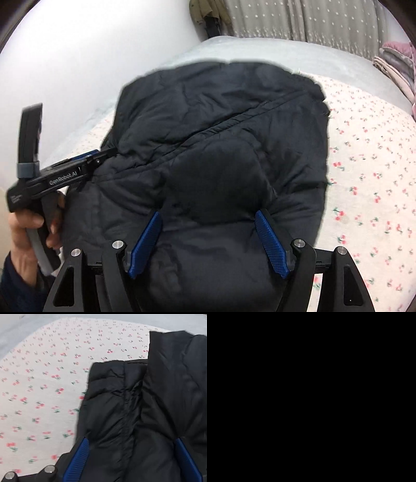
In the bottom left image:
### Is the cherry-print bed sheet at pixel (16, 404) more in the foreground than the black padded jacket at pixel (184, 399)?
No

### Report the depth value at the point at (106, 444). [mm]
Around 129 mm

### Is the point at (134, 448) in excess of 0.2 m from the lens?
No

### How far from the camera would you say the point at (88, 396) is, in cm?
Around 15.3 cm

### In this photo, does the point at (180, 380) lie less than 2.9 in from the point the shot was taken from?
No

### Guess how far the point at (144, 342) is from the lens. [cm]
Around 38.9 cm

